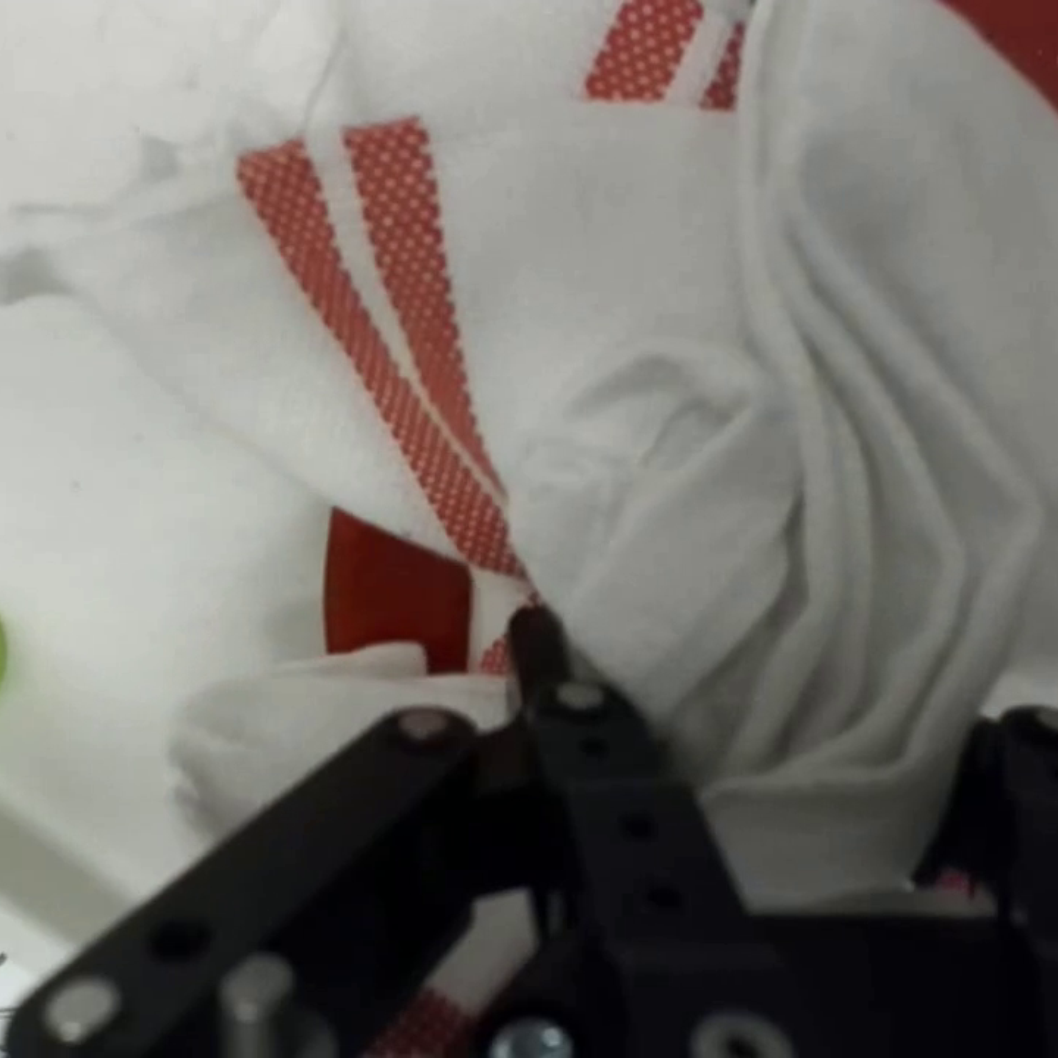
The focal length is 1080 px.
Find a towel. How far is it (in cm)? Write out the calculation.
Location: (684, 299)
Edge pixels: (556, 610), (1000, 59)
Size in the image = sqrt((1000 - 556)^2 + (610 - 59)^2) = 708 px
Physical size ≈ 9.1 cm
Distance = focal length * physical size / size in the image = 1080 * 9.1 / 708 = 13.9 cm
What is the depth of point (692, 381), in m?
0.138
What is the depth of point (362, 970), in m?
0.102
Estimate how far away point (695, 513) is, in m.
0.133
